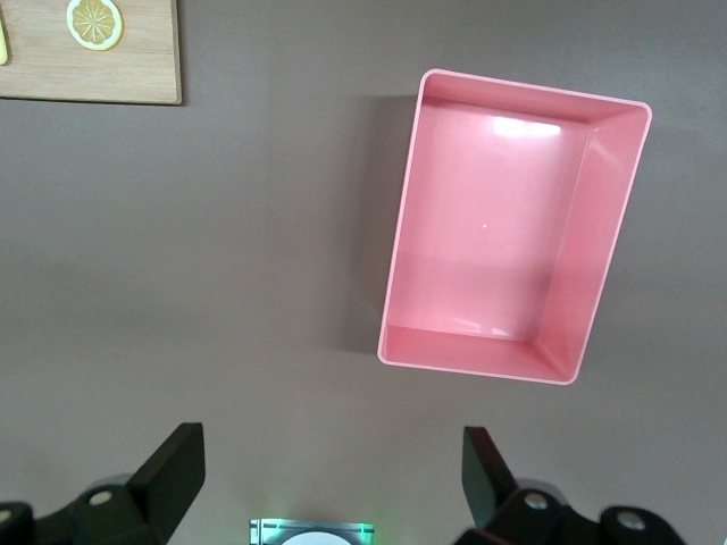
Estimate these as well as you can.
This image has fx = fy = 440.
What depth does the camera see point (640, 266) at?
589 millimetres

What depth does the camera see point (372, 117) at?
536 millimetres

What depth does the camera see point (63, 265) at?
576 millimetres

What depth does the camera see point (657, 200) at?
567 millimetres

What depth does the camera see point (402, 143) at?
544 millimetres

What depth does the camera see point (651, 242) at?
581 millimetres

